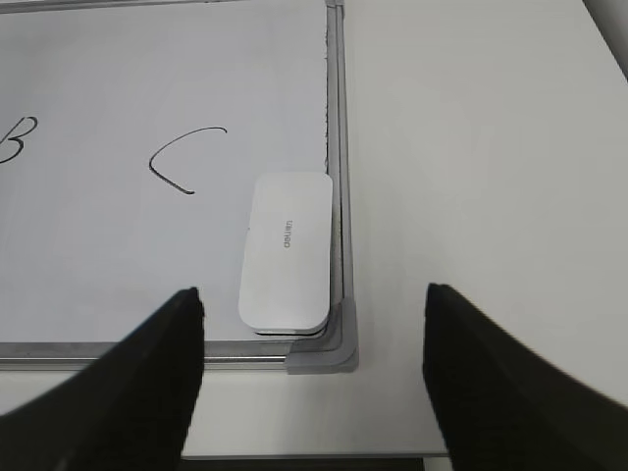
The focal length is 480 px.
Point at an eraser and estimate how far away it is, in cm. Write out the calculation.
Location: (287, 250)
Opposite edges: (244, 251), (330, 254)
Size in pixels = sqrt((330 - 244)^2 + (254 - 251)^2) = 86 px
Physical size ≈ 6.3 cm
Distance from the camera = focal length * physical size / size in pixels = 480 * 6.3 / 86 = 35.2 cm
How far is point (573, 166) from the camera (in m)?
0.412
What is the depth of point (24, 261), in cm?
38.5
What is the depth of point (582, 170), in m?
0.409
